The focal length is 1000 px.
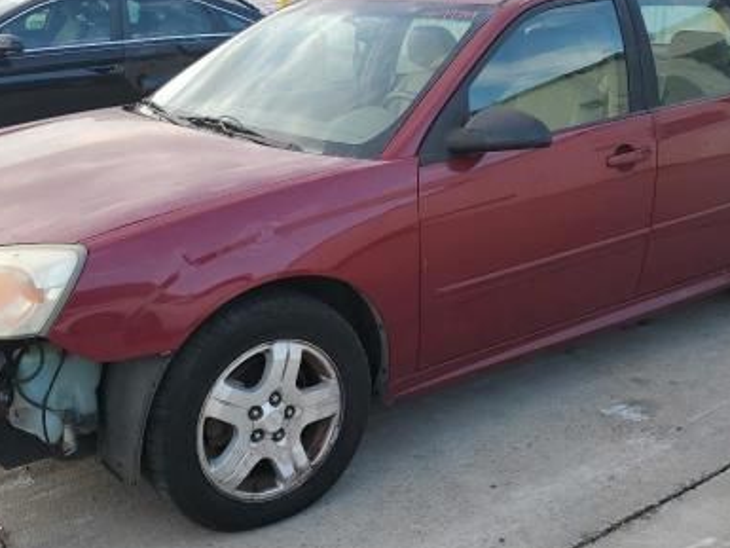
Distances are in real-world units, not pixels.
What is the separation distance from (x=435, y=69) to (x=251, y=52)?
1.00 meters

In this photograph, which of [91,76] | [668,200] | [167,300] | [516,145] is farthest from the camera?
[91,76]

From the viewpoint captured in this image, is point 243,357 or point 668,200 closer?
point 243,357

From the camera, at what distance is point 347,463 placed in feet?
10.5

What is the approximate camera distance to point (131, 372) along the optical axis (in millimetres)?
2719

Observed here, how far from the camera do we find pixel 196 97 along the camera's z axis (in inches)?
157

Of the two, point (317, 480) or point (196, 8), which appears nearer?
point (317, 480)

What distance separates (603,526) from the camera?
9.90 feet

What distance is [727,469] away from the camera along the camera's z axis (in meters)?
3.35

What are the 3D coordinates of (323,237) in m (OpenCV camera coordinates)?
(-0.12, -0.11, 2.95)

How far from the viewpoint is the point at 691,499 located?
3.16 metres

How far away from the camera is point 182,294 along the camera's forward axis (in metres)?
2.69

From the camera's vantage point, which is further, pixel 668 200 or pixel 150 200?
pixel 668 200

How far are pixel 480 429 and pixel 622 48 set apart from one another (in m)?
1.58

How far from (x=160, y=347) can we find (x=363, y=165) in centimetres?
88

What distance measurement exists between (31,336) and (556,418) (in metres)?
1.99

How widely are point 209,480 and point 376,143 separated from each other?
1.17 metres

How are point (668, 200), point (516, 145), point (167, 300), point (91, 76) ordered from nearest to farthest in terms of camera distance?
point (167, 300), point (516, 145), point (668, 200), point (91, 76)

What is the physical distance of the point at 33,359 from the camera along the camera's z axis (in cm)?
274

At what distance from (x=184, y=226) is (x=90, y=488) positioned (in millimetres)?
1042

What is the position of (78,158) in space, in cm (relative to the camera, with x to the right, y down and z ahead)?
(-97, -39, 339)

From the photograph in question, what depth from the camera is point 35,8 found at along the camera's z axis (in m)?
7.85

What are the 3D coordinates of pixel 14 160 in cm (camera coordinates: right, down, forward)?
(-121, -39, 346)
